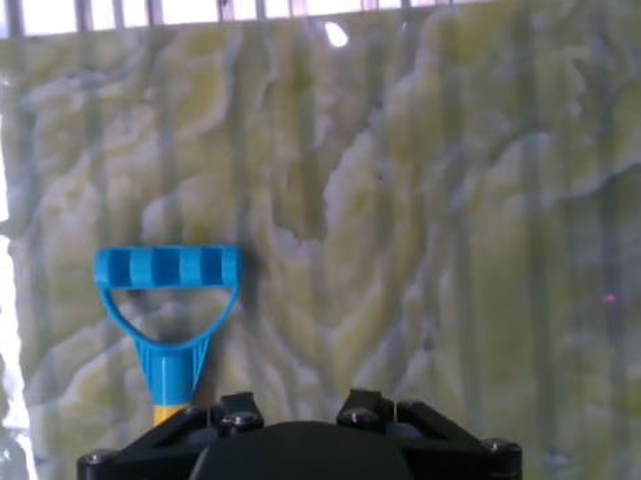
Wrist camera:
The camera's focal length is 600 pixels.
**Question:** Let me know the depth of the spot at pixel (2, 348).
**Answer:** 344 millimetres

**Question:** depth from camera for the spot at pixel (502, 383)
**Answer:** 337 millimetres

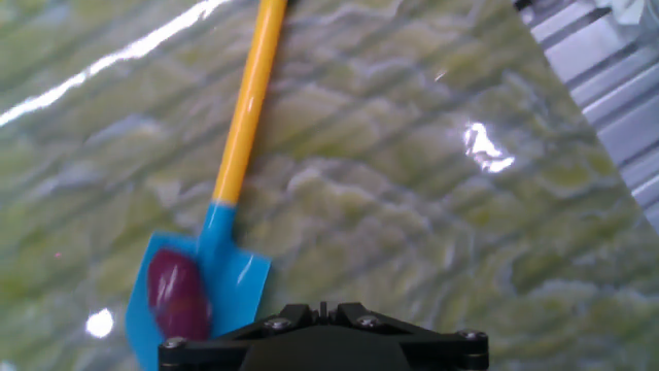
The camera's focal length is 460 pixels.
**Question:** Let me know the depth of the spot at pixel (40, 166).
**Answer:** 379 millimetres

**Question:** depth from camera for the spot at pixel (587, 60)
**Answer:** 394 millimetres

